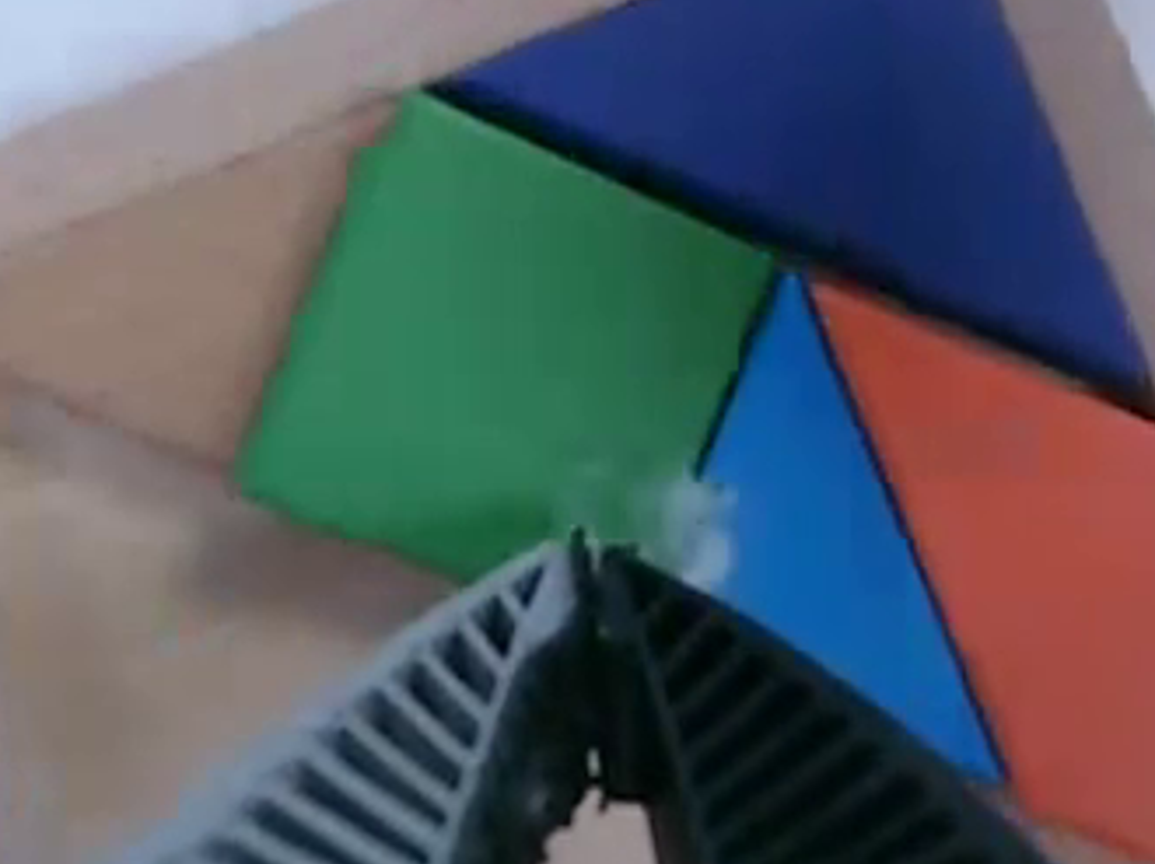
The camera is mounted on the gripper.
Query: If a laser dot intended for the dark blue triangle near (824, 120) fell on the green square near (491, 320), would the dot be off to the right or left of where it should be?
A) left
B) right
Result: A)
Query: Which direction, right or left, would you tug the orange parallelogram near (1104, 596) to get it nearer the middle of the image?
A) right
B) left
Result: B)
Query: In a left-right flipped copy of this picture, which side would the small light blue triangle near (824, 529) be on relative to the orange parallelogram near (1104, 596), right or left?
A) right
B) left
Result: A)
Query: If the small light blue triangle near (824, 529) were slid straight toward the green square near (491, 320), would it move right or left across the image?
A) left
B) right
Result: A)
